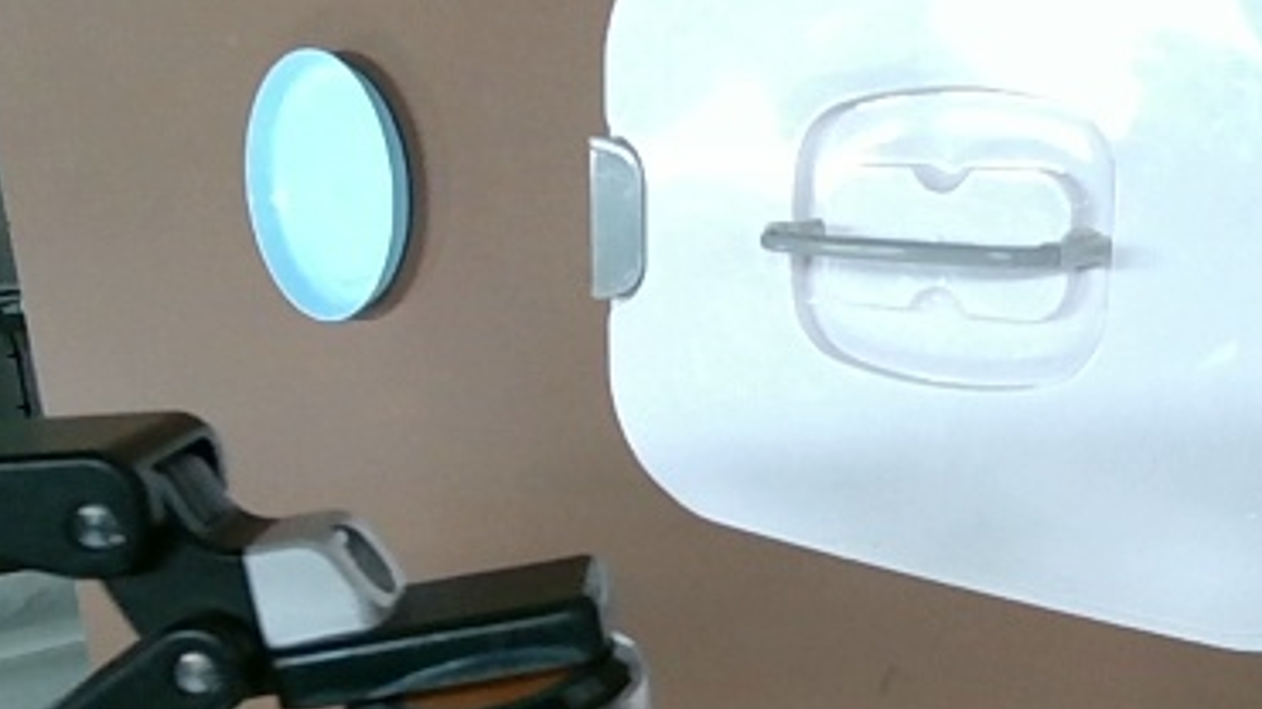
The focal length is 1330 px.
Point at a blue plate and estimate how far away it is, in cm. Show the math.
Pixel: (322, 155)
Endpoints: (329, 52), (329, 318)
Apparent span = 318 - 52 = 266 px
Actual span ≈ 18.3 cm
Distance from the camera = focal length * actual span / apparent span = 1330 * 18.3 / 266 = 91.5 cm
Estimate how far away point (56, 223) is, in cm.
124.4
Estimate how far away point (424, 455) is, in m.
0.923
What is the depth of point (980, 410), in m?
0.445
